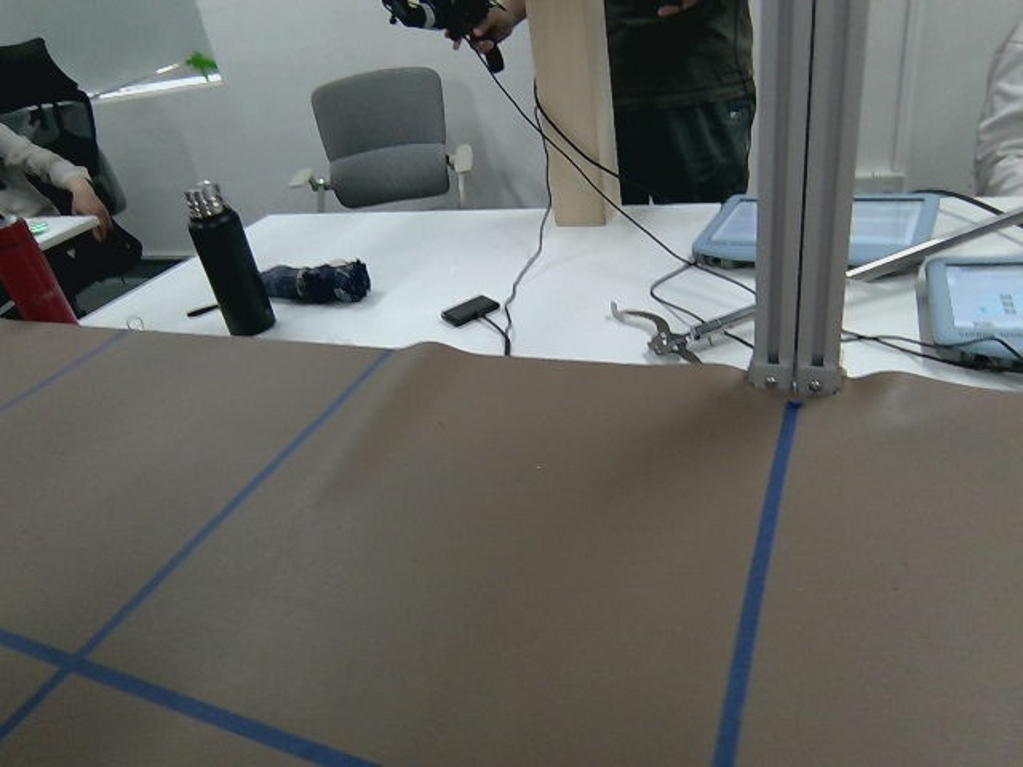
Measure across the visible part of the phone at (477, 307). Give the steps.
Actual size ≈ 7.8 cm
Endpoints: (445, 322), (495, 300)
Size in the image = √((495 − 445)² + (322 − 300)²) = 55 px
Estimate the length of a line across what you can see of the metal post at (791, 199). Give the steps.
Actual size ≈ 6.0 cm
Endpoints: (757, 198), (851, 201)
Size in the image = √((851 − 757)² + (201 − 198)²) = 94 px
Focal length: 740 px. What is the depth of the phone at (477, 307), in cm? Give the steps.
Depth = focal length × actual size ÷ size in the image = 740 × 7.8 ÷ 55 = 104.9 cm
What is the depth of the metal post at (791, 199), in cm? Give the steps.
Depth = focal length × actual size ÷ size in the image = 740 × 6.0 ÷ 94 = 47.2 cm
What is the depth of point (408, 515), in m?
0.542
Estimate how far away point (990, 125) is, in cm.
133.8
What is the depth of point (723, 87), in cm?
142.8
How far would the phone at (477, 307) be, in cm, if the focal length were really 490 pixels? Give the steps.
Depth = focal length × actual size ÷ size in the image = 490 × 7.8 ÷ 55 = 69.5 cm
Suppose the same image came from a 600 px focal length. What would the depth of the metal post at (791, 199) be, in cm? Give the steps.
Depth = focal length × actual size ÷ size in the image = 600 × 6.0 ÷ 94 = 38.3 cm
